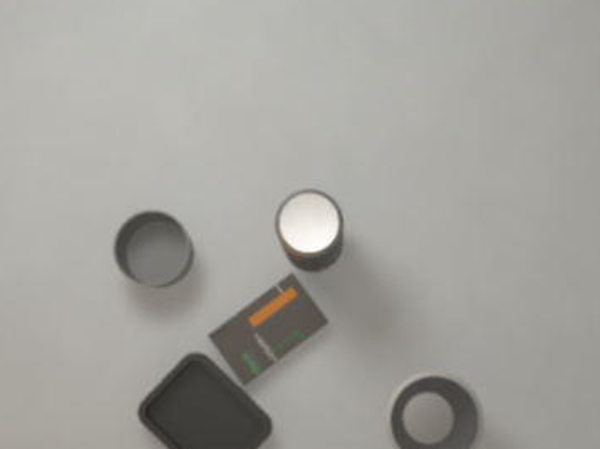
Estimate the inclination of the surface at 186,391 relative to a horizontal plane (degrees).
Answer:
0 deg
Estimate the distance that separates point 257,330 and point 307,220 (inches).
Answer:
5.9 in
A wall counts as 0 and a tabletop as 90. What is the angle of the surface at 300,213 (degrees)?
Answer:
90 deg
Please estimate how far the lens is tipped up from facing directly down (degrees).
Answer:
8 deg
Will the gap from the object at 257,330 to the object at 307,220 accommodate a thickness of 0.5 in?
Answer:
no
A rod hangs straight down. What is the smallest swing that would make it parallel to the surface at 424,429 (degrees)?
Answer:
90 deg
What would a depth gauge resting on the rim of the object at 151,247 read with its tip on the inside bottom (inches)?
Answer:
1.6 in
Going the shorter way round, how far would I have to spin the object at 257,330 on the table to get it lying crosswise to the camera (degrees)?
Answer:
36 deg
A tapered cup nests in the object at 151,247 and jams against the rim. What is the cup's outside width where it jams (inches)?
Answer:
2.4 in
